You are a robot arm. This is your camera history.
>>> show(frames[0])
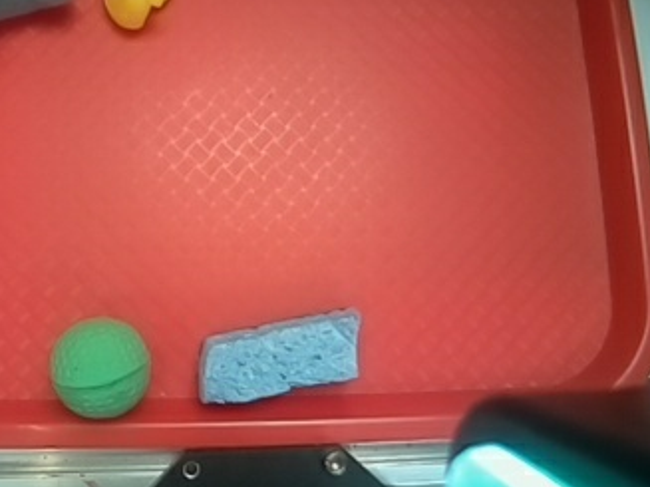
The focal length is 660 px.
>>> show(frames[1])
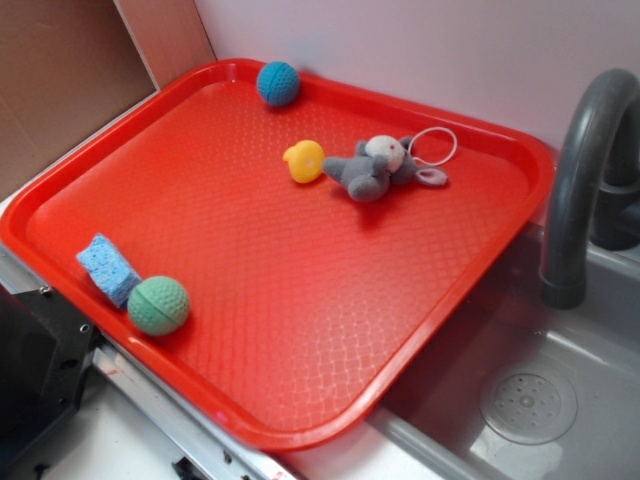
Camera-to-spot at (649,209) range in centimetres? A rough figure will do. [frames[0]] 32 cm
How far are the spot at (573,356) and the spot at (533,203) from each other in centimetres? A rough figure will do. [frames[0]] 7 cm
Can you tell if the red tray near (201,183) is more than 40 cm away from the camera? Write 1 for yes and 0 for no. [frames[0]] 0
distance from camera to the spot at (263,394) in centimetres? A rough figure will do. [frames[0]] 28 cm
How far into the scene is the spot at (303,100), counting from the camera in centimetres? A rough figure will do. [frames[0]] 31 cm
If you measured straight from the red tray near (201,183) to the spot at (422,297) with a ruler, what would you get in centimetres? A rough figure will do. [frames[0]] 11 cm
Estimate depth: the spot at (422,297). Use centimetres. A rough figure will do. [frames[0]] 31 cm
